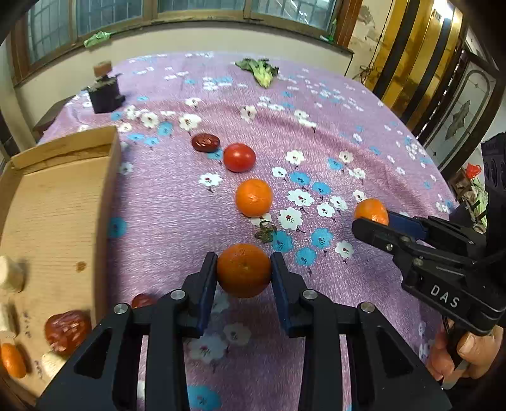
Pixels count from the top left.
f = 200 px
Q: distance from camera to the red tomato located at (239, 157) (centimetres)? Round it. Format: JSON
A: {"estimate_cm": 18}
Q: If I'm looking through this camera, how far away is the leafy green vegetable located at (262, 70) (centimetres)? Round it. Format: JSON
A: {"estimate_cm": 35}
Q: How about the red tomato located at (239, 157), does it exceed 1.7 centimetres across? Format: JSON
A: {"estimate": true}
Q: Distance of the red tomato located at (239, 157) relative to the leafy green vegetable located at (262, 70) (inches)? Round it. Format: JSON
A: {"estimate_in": 12}
